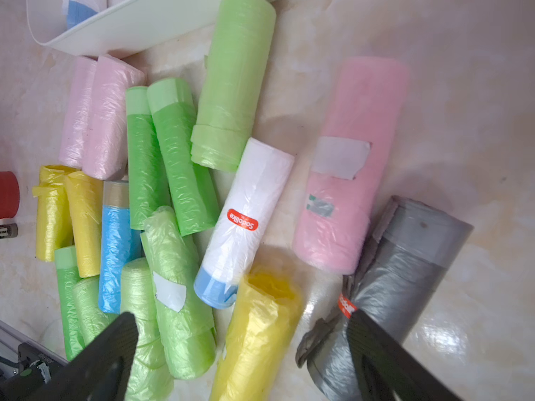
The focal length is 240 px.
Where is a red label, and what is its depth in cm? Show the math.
Location: (239, 219)
Edge pixels: (227, 213), (257, 227)
Size in the image = sqrt((257 - 227)^2 + (227 - 213)^2) = 33 px
Real size ≈ 2.8 cm
Depth = focal length * real size / size in the image = 240 * 2.8 / 33 = 20.4 cm
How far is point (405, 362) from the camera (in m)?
0.067
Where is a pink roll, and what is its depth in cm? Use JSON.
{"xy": [359, 126], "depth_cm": 14.9}
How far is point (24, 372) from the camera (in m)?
0.406
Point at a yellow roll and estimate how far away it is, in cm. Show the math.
Location: (267, 310)
Edge pixels: (226, 334), (286, 350)
Size in the image = sqrt((286 - 226)^2 + (350 - 334)^2) = 62 px
Real size ≈ 5.1 cm
Depth = focal length * real size / size in the image = 240 * 5.1 / 62 = 19.7 cm
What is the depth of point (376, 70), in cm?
14.3
